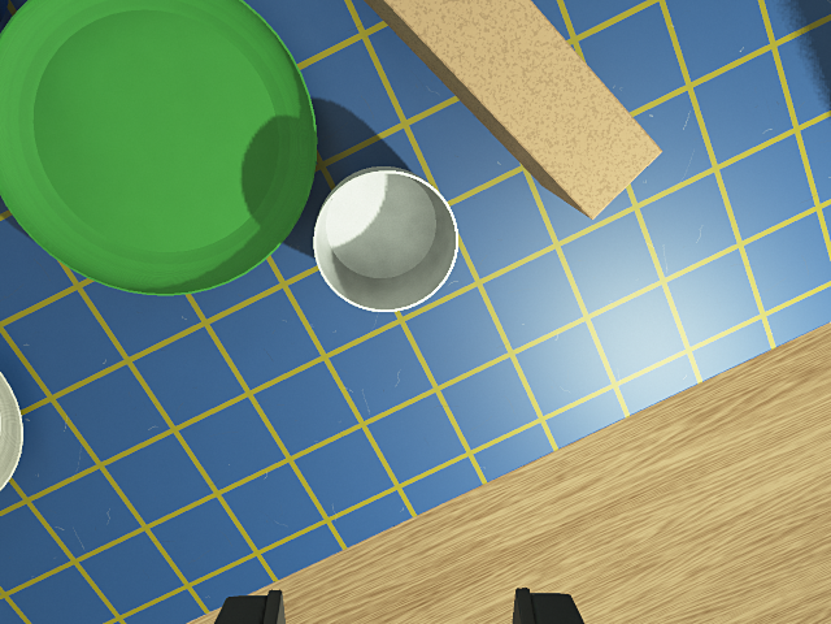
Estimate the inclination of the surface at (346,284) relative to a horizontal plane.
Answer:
84°
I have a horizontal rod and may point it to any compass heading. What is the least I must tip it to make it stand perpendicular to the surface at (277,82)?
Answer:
65°
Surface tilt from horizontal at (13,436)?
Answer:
36°
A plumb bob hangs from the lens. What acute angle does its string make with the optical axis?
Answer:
20°
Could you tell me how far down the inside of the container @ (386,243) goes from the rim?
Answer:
4.4 centimetres
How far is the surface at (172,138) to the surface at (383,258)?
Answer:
13.7 centimetres
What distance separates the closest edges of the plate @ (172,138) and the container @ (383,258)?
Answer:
0.9 centimetres
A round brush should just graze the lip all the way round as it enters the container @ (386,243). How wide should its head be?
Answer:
7.6 centimetres
